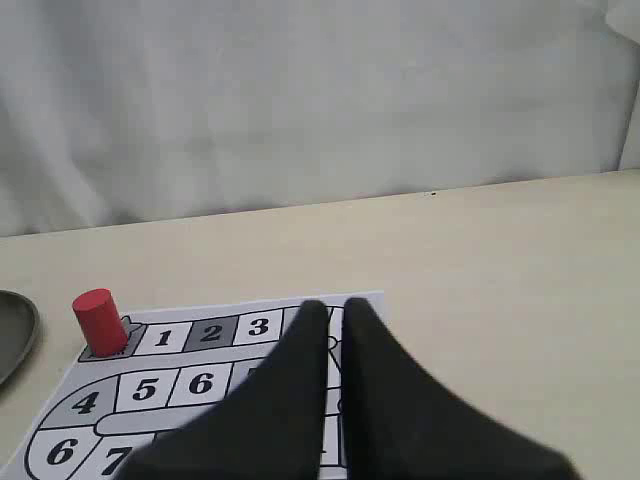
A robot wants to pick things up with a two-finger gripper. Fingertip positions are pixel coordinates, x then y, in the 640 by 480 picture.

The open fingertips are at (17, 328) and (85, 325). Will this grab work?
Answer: No

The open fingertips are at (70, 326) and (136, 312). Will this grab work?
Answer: Yes

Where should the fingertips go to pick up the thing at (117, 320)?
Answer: [[69, 338], [131, 313]]

